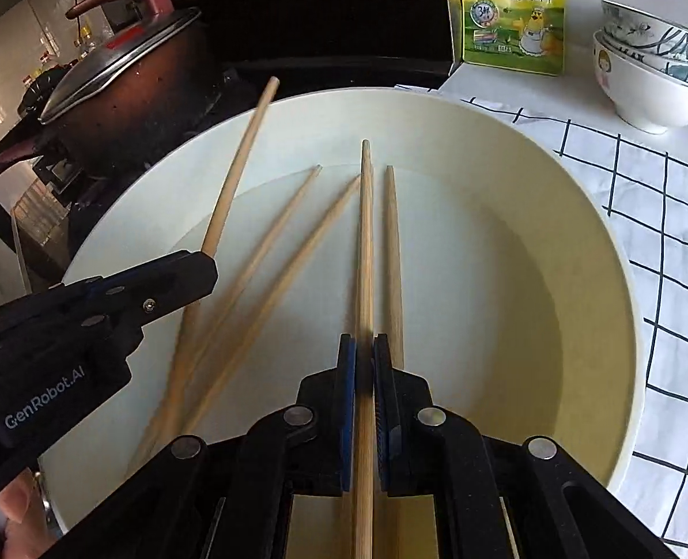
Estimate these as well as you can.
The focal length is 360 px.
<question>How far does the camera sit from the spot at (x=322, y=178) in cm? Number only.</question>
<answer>23.6</answer>
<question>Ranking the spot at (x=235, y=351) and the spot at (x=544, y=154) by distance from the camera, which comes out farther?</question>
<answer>spot at (x=235, y=351)</answer>
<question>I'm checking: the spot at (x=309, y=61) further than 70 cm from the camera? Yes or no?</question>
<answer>No</answer>
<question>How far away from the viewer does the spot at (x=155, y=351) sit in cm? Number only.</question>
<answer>19.3</answer>
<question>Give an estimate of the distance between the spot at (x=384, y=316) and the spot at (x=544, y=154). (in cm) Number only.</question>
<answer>10.7</answer>
